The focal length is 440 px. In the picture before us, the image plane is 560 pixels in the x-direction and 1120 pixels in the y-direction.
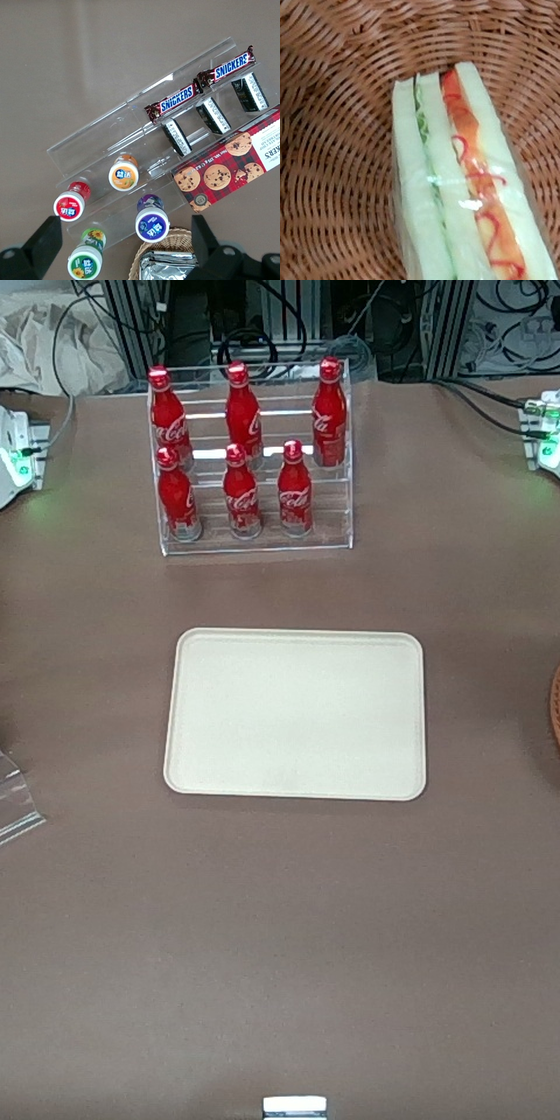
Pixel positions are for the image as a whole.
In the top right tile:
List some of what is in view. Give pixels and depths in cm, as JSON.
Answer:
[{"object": "sandwich", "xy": [465, 223], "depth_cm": 17.6}]

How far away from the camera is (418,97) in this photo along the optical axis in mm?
230

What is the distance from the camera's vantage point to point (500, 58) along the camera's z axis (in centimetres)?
25.6

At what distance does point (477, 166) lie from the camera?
7.63 inches

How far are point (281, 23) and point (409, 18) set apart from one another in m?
0.071

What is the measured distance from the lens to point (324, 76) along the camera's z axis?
259mm

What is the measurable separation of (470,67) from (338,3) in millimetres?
75

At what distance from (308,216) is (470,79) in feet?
0.407

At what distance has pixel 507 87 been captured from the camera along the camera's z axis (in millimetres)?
257

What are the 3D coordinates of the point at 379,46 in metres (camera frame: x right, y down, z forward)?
(-0.022, -0.053, 0.257)

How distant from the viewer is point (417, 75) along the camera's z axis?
0.253 meters

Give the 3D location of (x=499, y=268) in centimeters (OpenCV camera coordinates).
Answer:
(3.1, 5.0, 16.5)

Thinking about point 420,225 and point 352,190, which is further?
point 352,190

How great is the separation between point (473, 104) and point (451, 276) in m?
0.088

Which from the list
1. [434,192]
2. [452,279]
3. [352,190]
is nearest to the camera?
[452,279]

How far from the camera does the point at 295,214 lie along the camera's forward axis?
266mm

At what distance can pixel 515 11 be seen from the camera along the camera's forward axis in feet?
0.815

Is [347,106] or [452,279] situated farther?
[347,106]
